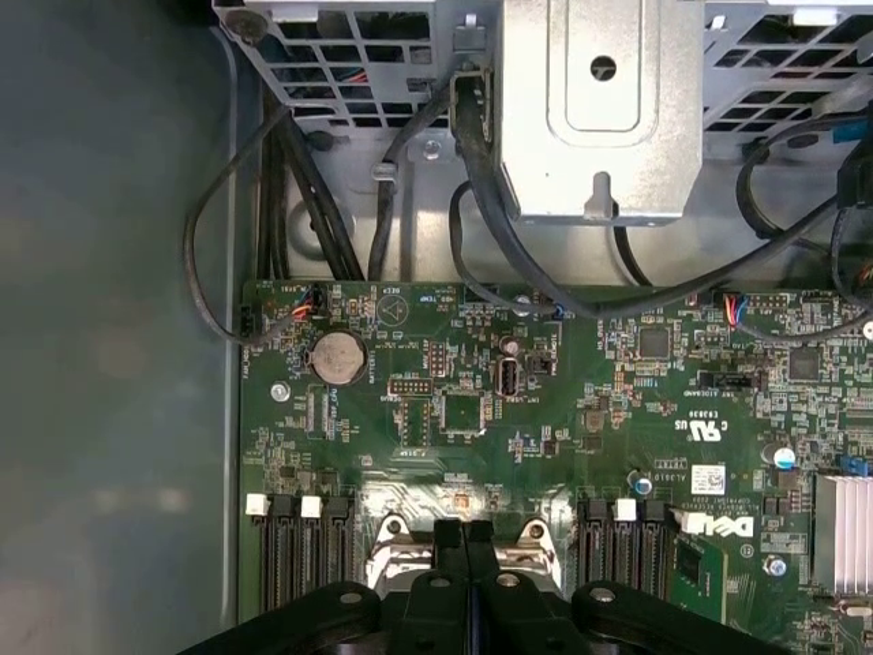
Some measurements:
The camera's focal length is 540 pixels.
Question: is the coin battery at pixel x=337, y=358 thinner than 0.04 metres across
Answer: yep

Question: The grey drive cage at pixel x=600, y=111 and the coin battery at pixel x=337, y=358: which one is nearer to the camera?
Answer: grey drive cage

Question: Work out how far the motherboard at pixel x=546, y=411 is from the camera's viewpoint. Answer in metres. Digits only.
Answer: 0.211

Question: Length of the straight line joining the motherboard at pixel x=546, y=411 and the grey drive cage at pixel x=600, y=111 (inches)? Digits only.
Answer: 4.6

